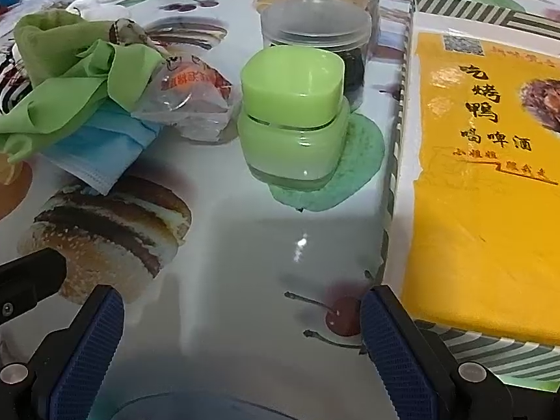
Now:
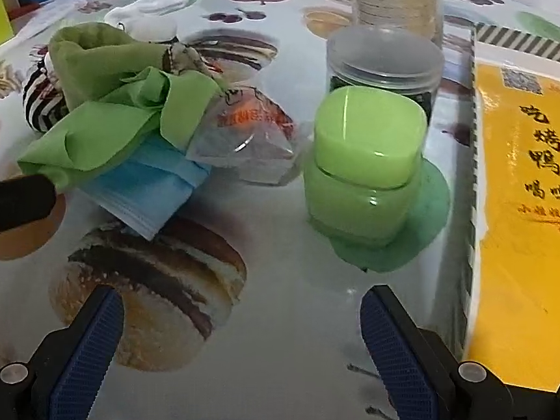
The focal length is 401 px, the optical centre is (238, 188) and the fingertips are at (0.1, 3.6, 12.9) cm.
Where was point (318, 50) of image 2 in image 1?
[256, 23]
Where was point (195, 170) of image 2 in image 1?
[143, 131]
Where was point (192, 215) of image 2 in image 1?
[143, 173]
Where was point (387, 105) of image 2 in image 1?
[309, 55]
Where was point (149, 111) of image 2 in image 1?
[99, 78]
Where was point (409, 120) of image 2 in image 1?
[330, 66]
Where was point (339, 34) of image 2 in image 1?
[273, 6]
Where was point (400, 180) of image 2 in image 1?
[325, 119]
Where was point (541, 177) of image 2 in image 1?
[477, 125]
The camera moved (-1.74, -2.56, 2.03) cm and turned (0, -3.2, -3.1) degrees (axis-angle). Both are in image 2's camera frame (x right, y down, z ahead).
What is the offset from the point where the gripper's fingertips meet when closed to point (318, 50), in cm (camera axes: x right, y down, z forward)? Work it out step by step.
Match in image 1: (256, 23)
Lens distortion: too large to triangulate
Estimated depth ≈ 33.1 cm
Right of the camera ≈ 7.0 cm
Down from the camera ≈ -12.1 cm
Offset = (right, down, depth) - fingertips = (7.0, -12.1, 33.1) - (0.1, 3.6, 12.9) = (6.9, -15.7, 20.2) cm
Between the fingers? no
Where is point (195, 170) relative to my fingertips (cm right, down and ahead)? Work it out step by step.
Match in image 1: (143, 131)
Lens distortion: small
Without the rotation = (143, 131) rotated by (0, 3.2, 3.1) degrees = (170, 127)
Parallax in y = 127 - 170 = -43 px
Pixels from centre = 127 - 188 = -61 px
Depth = (focal length × move down - pixels from centre × move ahead) / parallax = (401 × (-2.56) - (-61) × 2.03) / (-43) = (-1026.56 - (-123.83)) / (-43) = -902.73 / (-43) = 21.0 cm
Right of the camera = (x - centre x) × depth / focal length = (195 - 238) × 21.0 / 401 = -2.3 cm
Down from the camera = (y - centre y) × depth / focal length = (170 - 188) × 21.0 / 401 = -0.9 cm
Offset = (right, down, depth) - fingertips = (-2.3, -0.9, 21.0) - (0.1, 3.6, 12.9) = (-2.4, -4.5, 8.1) cm
Between the fingers? no
